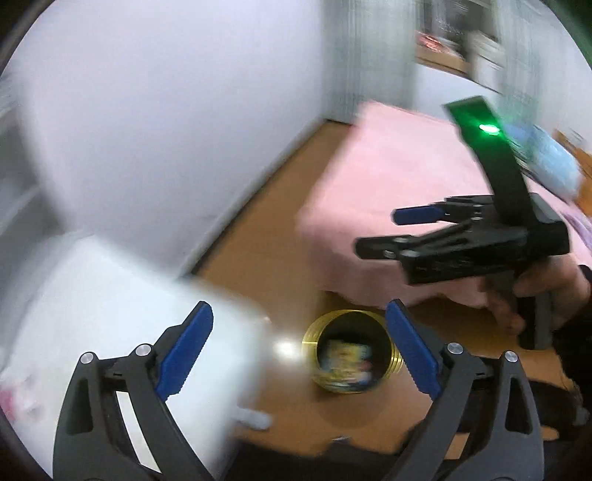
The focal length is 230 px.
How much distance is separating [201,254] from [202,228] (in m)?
0.130

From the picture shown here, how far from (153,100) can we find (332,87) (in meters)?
2.458

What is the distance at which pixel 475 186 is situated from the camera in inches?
32.55

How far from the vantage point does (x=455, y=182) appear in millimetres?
830

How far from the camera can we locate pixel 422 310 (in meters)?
0.871

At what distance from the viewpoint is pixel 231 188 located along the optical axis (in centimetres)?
118.0

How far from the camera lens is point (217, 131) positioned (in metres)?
0.919

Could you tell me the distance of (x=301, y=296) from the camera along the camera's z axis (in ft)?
3.142

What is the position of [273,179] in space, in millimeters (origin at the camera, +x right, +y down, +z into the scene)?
(-177, -455, 1653)

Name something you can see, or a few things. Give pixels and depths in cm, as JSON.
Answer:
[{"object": "small round gold-rimmed bin", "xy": [348, 353], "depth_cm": 68.5}, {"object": "white table", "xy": [110, 315], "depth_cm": 17.5}]

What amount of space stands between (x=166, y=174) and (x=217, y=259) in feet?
1.724

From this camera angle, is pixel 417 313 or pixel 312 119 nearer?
pixel 417 313

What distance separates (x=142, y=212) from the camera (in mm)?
652

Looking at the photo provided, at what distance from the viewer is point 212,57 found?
2.269 ft

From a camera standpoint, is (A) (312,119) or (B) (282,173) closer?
(B) (282,173)

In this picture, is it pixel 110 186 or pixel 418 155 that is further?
pixel 418 155

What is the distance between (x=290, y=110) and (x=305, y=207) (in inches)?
34.99

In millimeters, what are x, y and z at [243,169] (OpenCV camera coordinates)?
(-307, -410, 1247)
